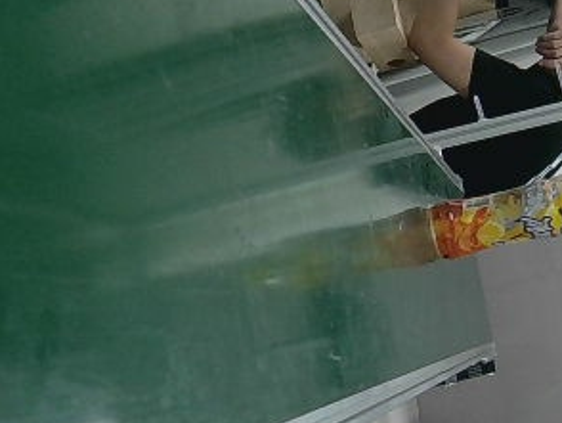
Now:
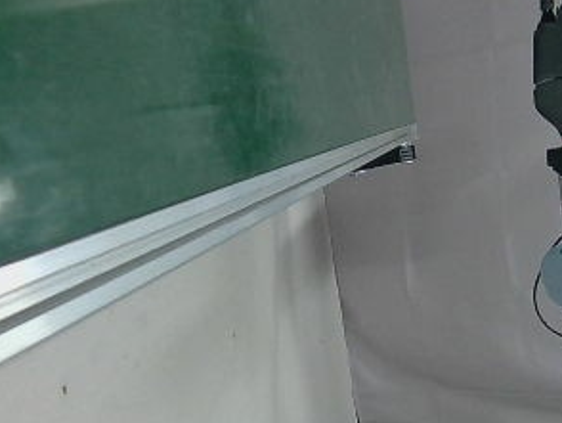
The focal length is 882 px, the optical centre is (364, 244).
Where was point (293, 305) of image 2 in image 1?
out of view
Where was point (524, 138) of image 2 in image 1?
out of view
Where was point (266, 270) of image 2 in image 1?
out of view
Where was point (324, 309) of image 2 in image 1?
out of view
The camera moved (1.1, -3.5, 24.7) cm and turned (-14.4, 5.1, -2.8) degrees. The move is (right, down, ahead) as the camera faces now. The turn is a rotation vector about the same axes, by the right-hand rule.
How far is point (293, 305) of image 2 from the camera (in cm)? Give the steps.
In image 1: out of view, so can't triangulate
Estimated depth ≈ 123.4 cm
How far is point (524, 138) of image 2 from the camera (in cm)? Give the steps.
In image 1: out of view, so can't triangulate
Estimated depth ≈ 147.6 cm
